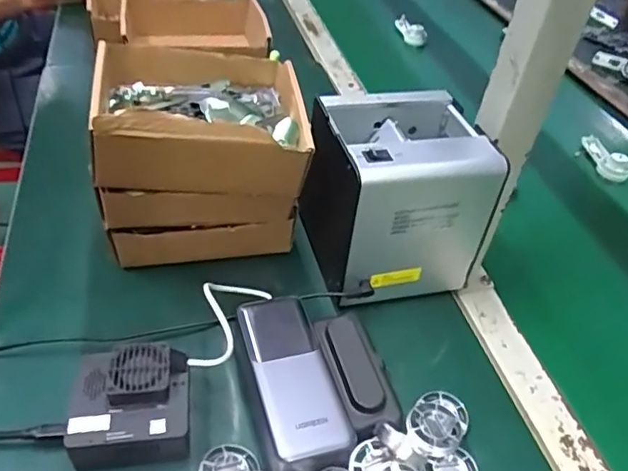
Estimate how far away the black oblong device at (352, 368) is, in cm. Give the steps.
Opposite edges: (323, 320), (369, 437)
Physical size ≈ 9.8 cm
Apparent size = √((369 - 323)² + (437 - 320)²) = 126 px
Focal length ≈ 560 px
Depth = focal length · physical size / apparent size = 560 · 9.8 / 126 = 43.6 cm
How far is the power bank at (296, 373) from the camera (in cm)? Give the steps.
Opposite edges: (278, 298), (315, 470)
Physical size ≈ 12.7 cm
Apparent size = √((315 - 278)² + (470 - 298)²) = 176 px
Depth = focal length · physical size / apparent size = 560 · 12.7 / 176 = 40.4 cm
